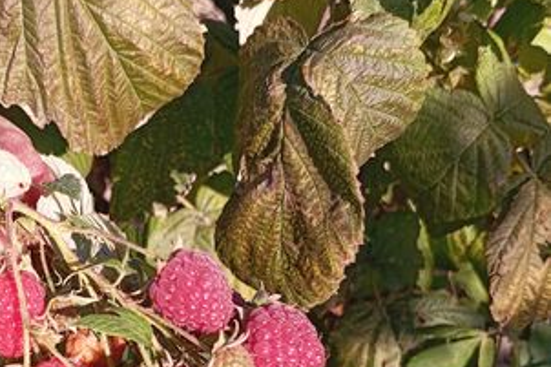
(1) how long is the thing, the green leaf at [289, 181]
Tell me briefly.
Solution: Roughly 7.8cm at its longest.
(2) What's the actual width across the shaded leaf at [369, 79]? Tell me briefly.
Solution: 3.9cm
